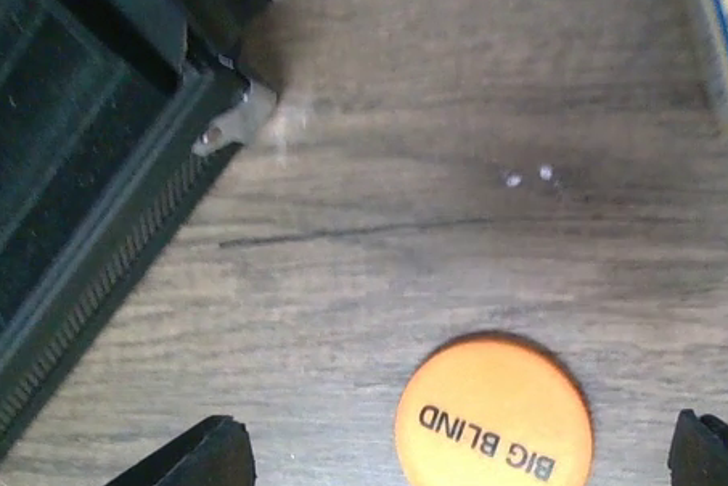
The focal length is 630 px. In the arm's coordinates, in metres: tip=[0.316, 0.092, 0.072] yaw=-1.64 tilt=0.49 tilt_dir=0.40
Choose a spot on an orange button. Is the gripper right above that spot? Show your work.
Orange button: at (494, 428)
Going straight down, the gripper lands at: (515, 369)
Offset right in the image ≈ -0.005 m
Offset up in the image ≈ -0.014 m
Image right, in the arm's axes = (cos(yaw), sin(yaw)) = (cos(-1.64), sin(-1.64)) = (-0.069, -0.998)
Image up, in the arm's axes = (-sin(yaw), cos(yaw)) = (0.998, -0.069)
Move = offset right × image right + offset up × image up = -0.005 × (-0.069, -0.998) + (-0.014) × (0.998, -0.069) = (-0.014, 0.006) m
New position = tip + move = (0.316, 0.092) + (-0.014, 0.006) = (0.302, 0.098) m
Length of the move = √((-0.014)² + 0.006²) = 0.015 m
Lined up (within 0.02 m)? 0.015 < 0.02, so yes
